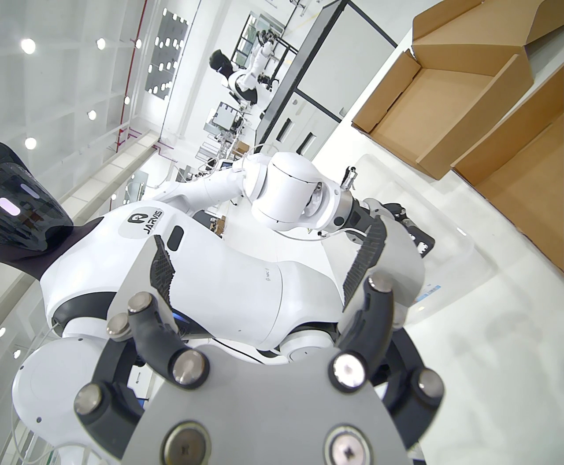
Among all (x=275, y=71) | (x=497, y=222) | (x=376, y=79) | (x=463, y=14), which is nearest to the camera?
(x=497, y=222)

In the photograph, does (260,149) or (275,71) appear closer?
(260,149)

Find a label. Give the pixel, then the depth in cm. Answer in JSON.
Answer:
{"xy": [429, 293], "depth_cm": 32.3}

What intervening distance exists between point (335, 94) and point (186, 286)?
1.000m

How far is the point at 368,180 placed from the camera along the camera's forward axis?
21.51 inches

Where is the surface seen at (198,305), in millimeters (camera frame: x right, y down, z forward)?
(-135, 153, 398)

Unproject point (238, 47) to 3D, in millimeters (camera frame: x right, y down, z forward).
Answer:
(-828, -4770, 5537)

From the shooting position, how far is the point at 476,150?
27.3cm

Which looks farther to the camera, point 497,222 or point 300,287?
point 300,287

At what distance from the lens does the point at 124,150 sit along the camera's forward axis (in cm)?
582.6

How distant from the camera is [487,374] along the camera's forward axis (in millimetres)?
226

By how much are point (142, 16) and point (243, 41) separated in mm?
2392

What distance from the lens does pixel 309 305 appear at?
0.491 meters

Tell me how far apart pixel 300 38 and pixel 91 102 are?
5.301 meters

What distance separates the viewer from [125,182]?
18.098 ft

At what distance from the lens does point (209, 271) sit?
428mm

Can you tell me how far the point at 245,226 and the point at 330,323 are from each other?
129.83 inches

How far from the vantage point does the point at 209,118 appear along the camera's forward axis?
245.20 inches
